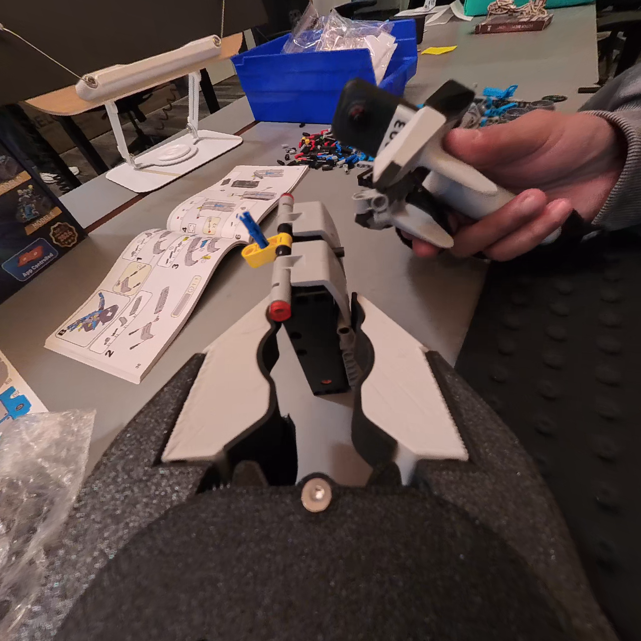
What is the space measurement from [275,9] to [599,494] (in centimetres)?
190.6

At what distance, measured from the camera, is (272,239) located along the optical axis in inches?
4.82

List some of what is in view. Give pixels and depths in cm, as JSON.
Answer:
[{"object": "plastic bag", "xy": [31, 485], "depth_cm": 14.4}, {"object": "black studded mat", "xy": [555, 347], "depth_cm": 16.5}, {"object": "dark box", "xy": [27, 222], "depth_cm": 30.9}, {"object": "grey table", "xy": [399, 277], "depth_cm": 25.0}, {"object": "white desk lamp", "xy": [152, 67], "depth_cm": 34.9}, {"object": "blue bin", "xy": [312, 83], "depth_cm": 46.6}]

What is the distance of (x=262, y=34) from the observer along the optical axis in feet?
4.007

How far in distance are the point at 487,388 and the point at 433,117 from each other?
15.1 centimetres

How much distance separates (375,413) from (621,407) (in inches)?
6.13

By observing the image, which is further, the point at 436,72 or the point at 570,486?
the point at 436,72

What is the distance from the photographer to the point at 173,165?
18.92 inches

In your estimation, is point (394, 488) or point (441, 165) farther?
point (441, 165)

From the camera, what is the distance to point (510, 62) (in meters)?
0.599

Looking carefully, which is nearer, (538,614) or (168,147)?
(538,614)

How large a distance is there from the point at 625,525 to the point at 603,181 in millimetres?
198

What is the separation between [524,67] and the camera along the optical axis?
0.562 meters

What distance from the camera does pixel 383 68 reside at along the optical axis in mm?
491

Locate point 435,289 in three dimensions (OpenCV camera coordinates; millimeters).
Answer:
(101, -27, 235)

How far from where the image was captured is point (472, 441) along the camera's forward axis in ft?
0.214

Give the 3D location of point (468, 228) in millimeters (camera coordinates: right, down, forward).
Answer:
(107, -67, 194)

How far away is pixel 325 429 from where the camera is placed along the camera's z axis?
17.7 centimetres
